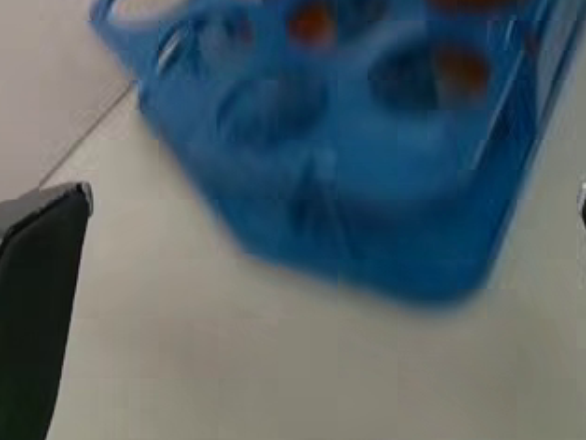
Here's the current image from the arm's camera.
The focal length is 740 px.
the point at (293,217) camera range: 197 millimeters
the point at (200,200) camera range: 236 millimeters
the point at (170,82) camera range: 225 millimeters
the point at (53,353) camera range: 88 millimeters
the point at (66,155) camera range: 270 millimeters
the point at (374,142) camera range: 182 millimeters
